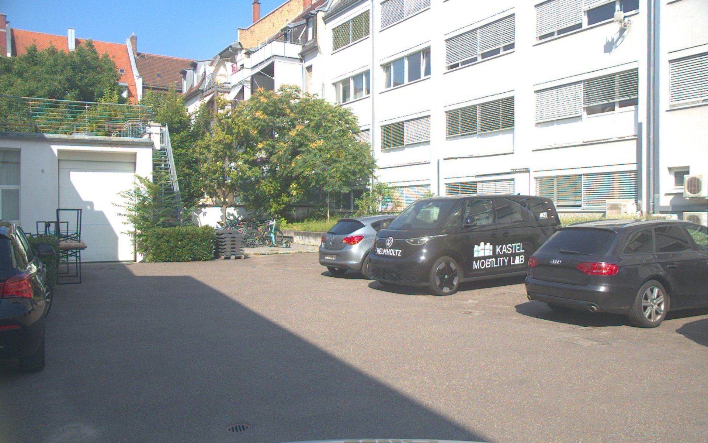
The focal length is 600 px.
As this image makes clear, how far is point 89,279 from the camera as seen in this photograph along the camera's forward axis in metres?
14.0

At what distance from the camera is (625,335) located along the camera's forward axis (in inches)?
305

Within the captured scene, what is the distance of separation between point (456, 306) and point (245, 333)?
4.05 m

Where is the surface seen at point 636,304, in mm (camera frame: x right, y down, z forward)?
(3732, 1110, 8035)

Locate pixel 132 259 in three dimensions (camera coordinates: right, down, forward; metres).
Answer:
(-8.12, 1.40, 21.24)

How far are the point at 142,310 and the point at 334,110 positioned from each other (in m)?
22.6

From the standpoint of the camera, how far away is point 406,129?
29.5 meters

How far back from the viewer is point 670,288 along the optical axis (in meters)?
8.44

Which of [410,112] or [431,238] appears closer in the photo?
[431,238]

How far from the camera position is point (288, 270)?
17.1 meters

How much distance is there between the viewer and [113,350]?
6.80 m

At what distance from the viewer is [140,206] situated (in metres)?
20.2

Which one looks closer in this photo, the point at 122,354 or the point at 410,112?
the point at 122,354

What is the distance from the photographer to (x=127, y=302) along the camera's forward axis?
10230 mm

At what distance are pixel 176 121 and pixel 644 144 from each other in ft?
75.5

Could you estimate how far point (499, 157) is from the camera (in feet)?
78.7

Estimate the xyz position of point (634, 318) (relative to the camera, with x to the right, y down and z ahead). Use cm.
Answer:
(384, 134, 834)

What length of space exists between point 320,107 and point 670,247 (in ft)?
82.3

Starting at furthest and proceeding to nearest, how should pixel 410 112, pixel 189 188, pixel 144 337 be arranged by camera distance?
pixel 189 188 > pixel 410 112 > pixel 144 337

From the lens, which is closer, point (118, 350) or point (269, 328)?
point (118, 350)

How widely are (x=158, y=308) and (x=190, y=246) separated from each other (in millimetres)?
9896

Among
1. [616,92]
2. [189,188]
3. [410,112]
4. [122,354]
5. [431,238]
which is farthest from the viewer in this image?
[189,188]

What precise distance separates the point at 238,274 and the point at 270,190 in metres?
15.4
